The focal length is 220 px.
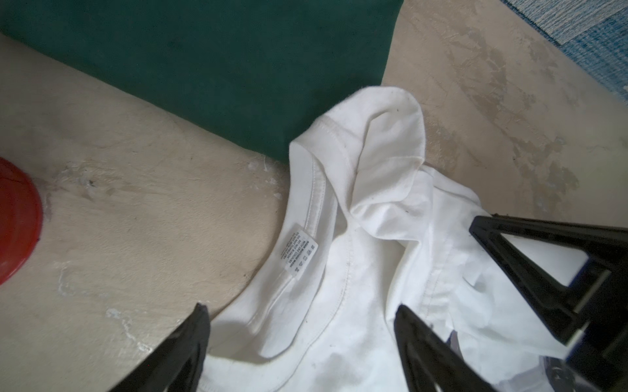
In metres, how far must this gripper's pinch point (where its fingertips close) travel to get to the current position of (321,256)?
0.082

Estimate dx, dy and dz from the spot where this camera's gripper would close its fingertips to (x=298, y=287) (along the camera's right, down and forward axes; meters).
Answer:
(-0.003, 0.019, 0.072)

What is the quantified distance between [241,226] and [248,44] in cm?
13.8

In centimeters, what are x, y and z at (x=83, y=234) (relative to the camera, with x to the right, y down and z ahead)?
(-15.3, 3.0, 15.3)

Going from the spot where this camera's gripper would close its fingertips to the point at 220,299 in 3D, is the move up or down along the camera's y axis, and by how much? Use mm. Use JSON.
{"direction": "down", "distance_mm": 29}

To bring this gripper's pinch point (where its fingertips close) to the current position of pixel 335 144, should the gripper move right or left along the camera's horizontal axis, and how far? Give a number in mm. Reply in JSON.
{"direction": "right", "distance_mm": 26}

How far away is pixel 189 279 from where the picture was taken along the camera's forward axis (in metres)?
0.166

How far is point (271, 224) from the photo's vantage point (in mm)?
189

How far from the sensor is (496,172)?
0.266m

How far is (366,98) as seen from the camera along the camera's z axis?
174mm

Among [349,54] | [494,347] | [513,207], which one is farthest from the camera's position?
[513,207]

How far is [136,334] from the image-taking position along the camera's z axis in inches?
6.04

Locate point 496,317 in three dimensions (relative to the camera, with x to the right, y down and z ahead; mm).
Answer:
(199, 122, 224)

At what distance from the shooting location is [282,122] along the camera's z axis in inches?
6.75

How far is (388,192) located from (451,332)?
159 mm

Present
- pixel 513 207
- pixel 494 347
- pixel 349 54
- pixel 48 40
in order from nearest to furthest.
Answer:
1. pixel 48 40
2. pixel 349 54
3. pixel 494 347
4. pixel 513 207

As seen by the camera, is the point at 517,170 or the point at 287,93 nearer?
the point at 287,93

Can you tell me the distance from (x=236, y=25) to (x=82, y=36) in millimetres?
102

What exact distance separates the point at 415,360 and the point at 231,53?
0.675 ft

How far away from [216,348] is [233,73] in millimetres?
188

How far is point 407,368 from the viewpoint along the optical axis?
8.4 centimetres

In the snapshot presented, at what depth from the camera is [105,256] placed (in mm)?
155

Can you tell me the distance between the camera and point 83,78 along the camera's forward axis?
0.542 ft

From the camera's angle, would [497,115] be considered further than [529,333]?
Yes

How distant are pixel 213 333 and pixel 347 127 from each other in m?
0.178

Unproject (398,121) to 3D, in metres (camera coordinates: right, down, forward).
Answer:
(0.077, -0.051, 0.175)

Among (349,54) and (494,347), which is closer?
(349,54)
